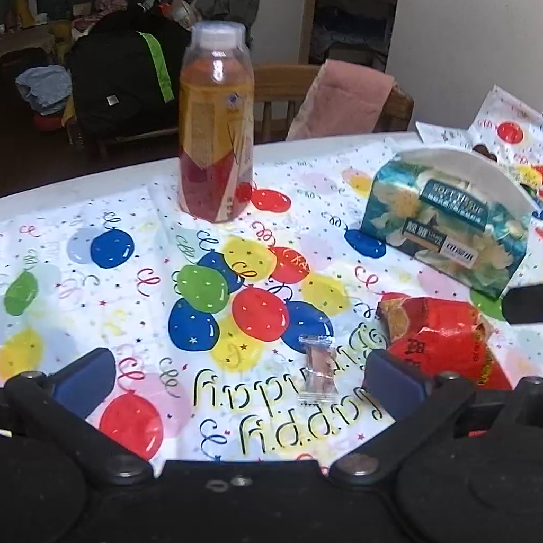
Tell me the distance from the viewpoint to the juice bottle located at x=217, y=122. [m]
0.315 metres

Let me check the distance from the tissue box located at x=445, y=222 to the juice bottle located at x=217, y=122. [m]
0.214 metres

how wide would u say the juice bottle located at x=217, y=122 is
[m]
0.066 metres

